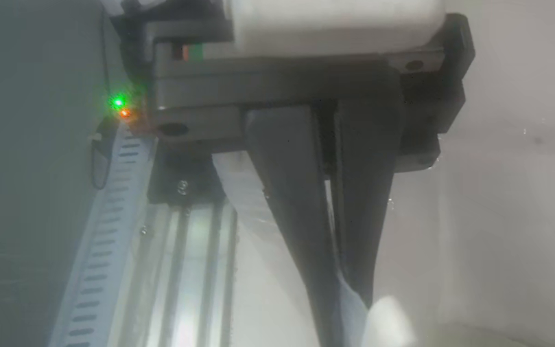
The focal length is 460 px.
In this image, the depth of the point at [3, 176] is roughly 19.9 in.
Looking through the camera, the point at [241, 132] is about 5.5 in away.
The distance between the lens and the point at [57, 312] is 16.5 in.
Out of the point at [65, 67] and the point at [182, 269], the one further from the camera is the point at [65, 67].
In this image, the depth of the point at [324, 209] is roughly 5.3 in.
